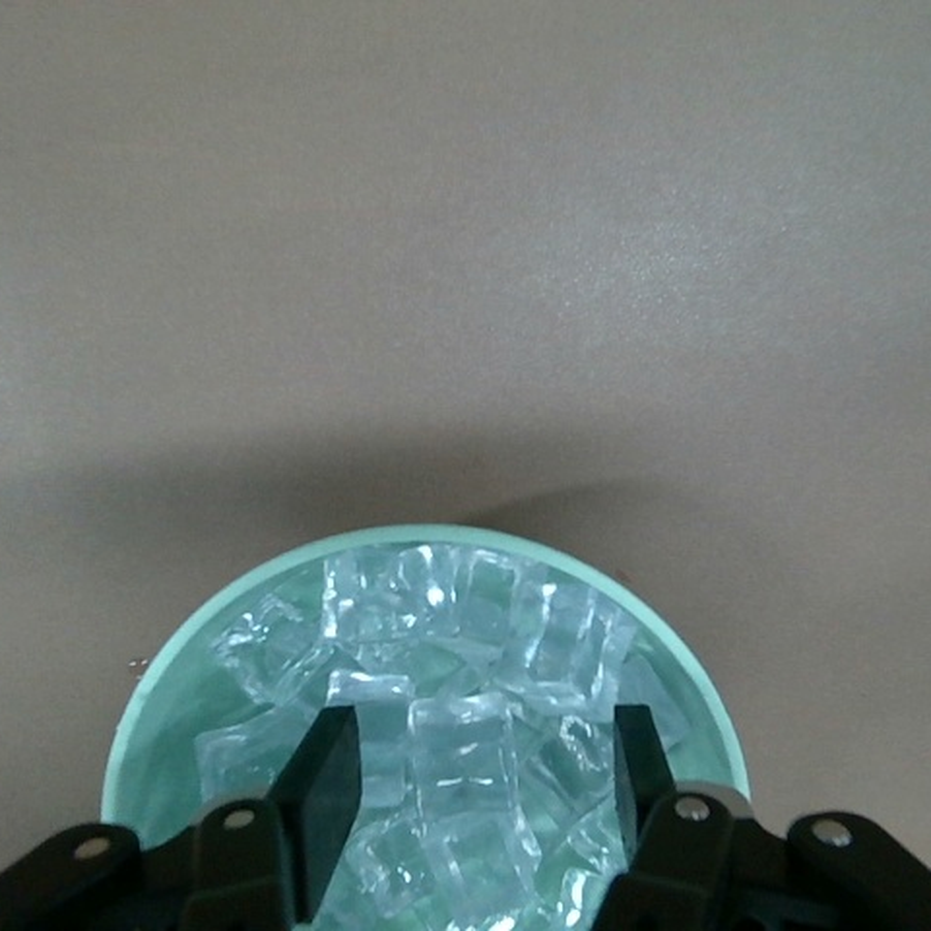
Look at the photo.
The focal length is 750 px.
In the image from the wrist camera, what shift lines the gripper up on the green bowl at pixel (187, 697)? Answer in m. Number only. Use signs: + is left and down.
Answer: [+0.064, -0.010]
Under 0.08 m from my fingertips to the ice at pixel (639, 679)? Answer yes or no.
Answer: yes
